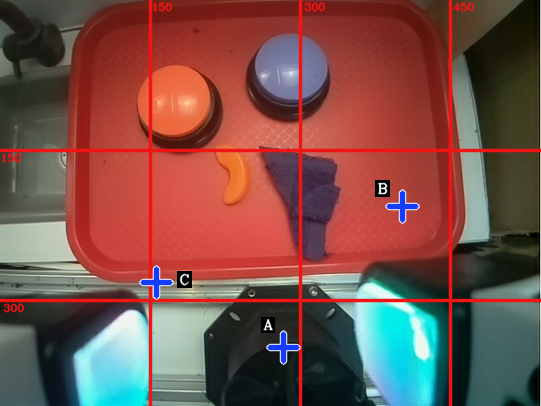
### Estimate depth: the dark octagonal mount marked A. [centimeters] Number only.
19

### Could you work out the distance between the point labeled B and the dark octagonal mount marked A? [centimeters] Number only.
19

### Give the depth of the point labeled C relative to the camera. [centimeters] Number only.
28

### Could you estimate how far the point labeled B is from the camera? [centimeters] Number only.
29

